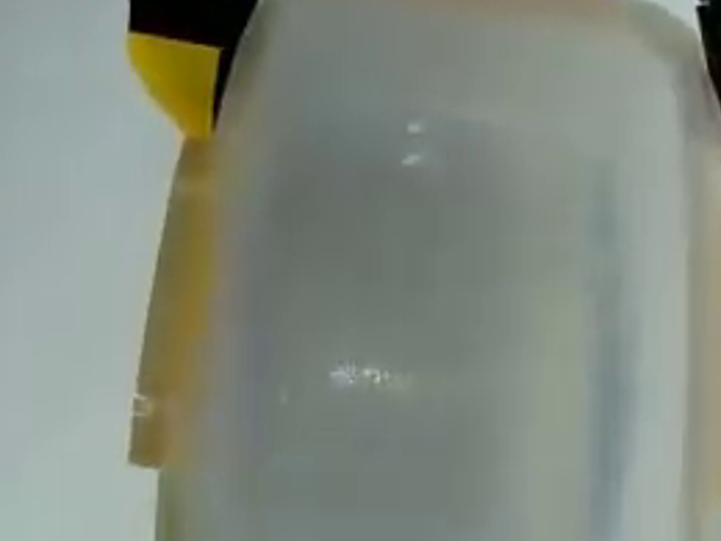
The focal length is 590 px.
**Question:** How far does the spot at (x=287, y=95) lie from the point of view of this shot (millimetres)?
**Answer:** 131 millimetres

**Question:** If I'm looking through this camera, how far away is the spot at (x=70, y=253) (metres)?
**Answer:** 0.183 metres

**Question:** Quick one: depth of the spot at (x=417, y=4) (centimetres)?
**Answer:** 13.2 centimetres

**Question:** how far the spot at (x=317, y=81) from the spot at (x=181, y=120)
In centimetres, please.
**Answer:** 3.2 centimetres

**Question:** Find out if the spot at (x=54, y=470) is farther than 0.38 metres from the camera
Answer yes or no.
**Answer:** No

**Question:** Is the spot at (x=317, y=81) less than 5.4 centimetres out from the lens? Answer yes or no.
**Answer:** No

